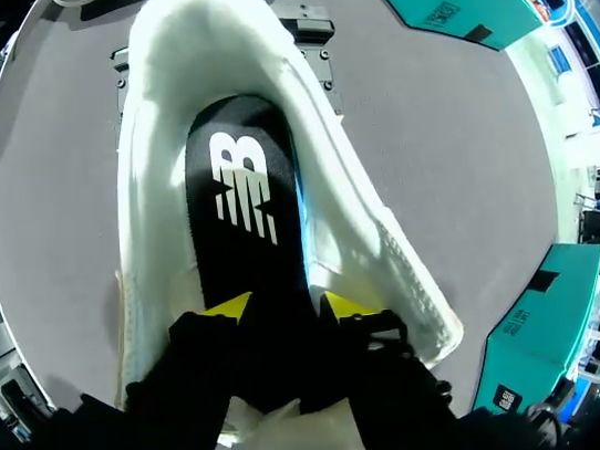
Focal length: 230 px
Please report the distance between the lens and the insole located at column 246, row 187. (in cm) 11.1
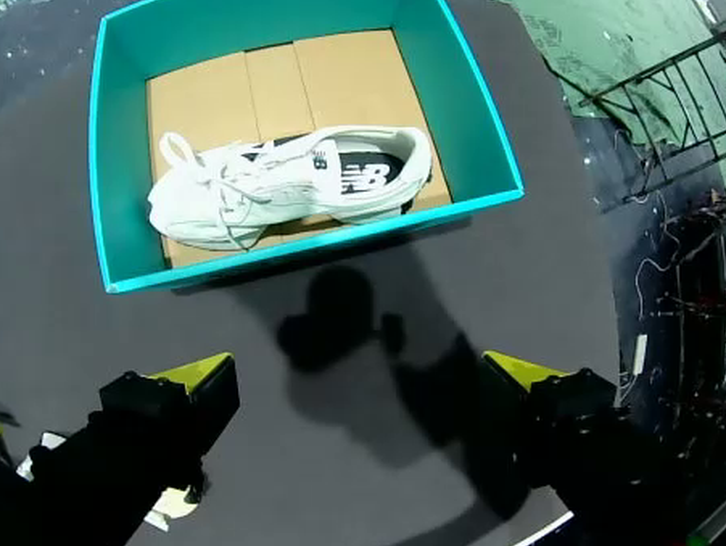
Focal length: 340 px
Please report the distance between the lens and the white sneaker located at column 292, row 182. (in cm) 27.1
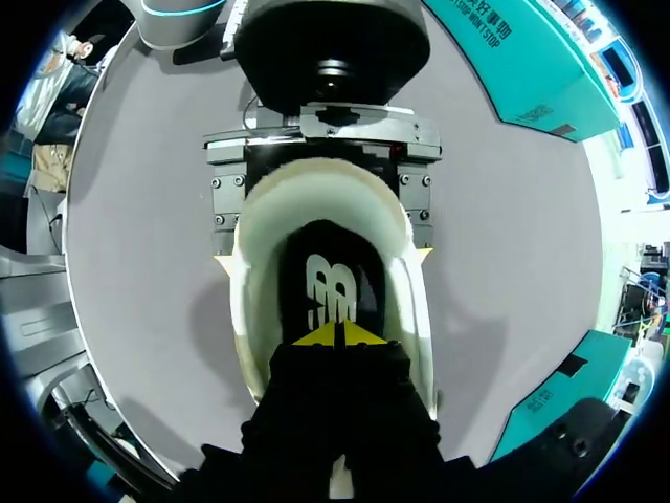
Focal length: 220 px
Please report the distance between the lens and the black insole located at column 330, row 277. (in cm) 12.0
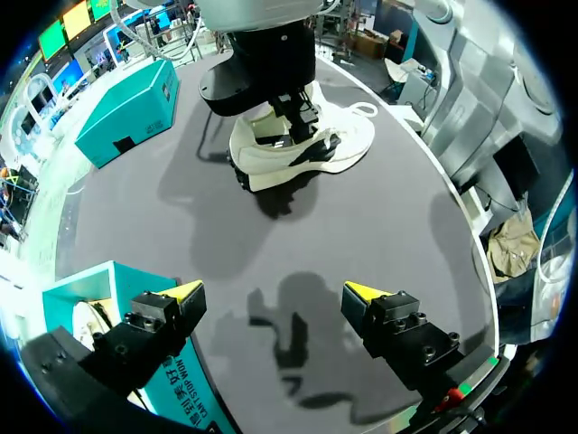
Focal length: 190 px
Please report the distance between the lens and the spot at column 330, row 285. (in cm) 26.3
